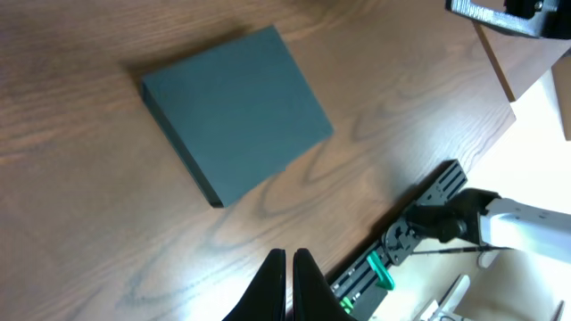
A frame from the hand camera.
### Using depth, how far is the surface at <409, 202> from the surface at <388, 214>? A rough figure will do. Don't use digits.
Sixty-seven millimetres

### Tell me which of the surface at <117, 155> and the surface at <409, 202> sits nearer to the lens.
The surface at <117, 155>

### For the surface at <150, 77> and the surface at <388, 214>, which is farther from the camera?
The surface at <388, 214>

### At what distance from the camera does the surface at <146, 147> appear? A rough figure will do. Don't use digits.
Four hundred millimetres

### Depth of the surface at <65, 162> from the viewer? A rough figure will do. Don't use digits.
Three hundred fifty-seven millimetres

### From where this photo was taken, how far away is the surface at <176, 52>? A rough figure will do. Don't use digits.
Four hundred thirty-five millimetres

